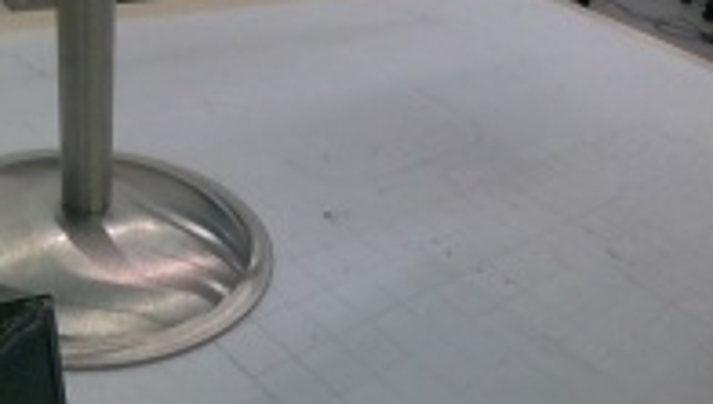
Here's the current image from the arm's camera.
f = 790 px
Which object, the spot at x=252, y=67 or the spot at x=478, y=373, has more distance to the camera? the spot at x=252, y=67
distance from camera to the spot at x=241, y=231? Give it in centimetres. 34.3 centimeters
Which has the larger distance to the camera, the spot at x=452, y=74 or the spot at x=212, y=358? the spot at x=452, y=74
How far do you reckon the spot at x=452, y=74 is from the spot at x=478, y=373? Give it in centimetres. 32.2 centimeters
Report the depth value at the spot at x=107, y=114. Give it in centimetres. 29.0 centimeters
What's the depth to the spot at x=692, y=303? Give it in centimetres. 37.3 centimeters
